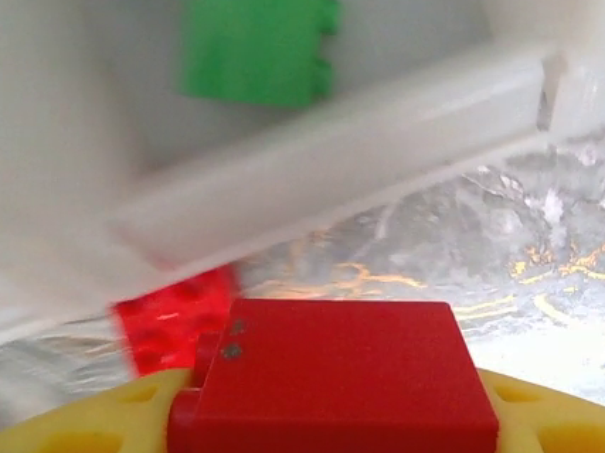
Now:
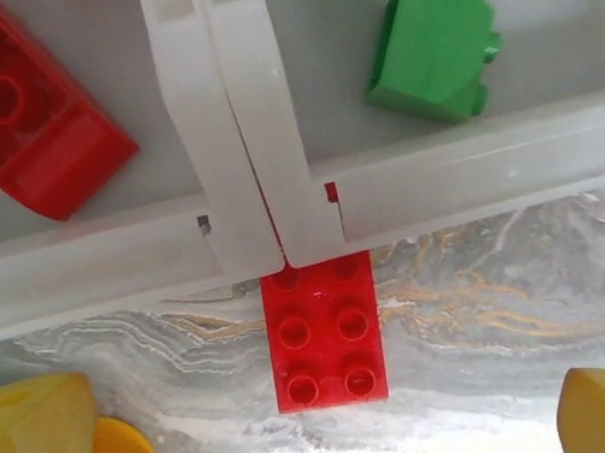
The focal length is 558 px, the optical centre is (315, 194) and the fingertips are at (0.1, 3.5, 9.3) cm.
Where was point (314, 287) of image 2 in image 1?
[160, 312]
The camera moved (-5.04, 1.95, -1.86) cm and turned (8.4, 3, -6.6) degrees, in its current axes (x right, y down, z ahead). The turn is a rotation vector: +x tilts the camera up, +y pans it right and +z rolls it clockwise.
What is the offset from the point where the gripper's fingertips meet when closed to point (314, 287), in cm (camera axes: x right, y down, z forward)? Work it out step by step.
Same point in image 1: (160, 312)
Lens distortion: small
Corrected for the turn = (160, 312) rotated by (-8.4, -3, 6.6) degrees = (103, 382)
Disparity in x = 103 - 314 = -211 px
Pixels from centre = 103 - 315 = -212 px
Depth = (focal length · move right - pixels from centre · move ahead) / disparity = (558 · (-5.04) - (-212) · (-1.86)) / (-211) = (-2812.32 - 394.32) / (-211) = -3206.64 / (-211) = 15.2 cm
Right of the camera = (x - centre x) · depth / focal length = (314 - 315) · 15.2 / 558 = 0.0 cm
Down from the camera = (y - centre y) · depth / focal length = (287 - 194) · 15.2 / 558 = 2.5 cm
Offset = (right, down, depth) - fingertips = (0.0, 2.5, 15.2) - (0.1, 3.5, 9.3) = (-0.1, -1.0, 5.9) cm
Is that point where the fingertips would close? no
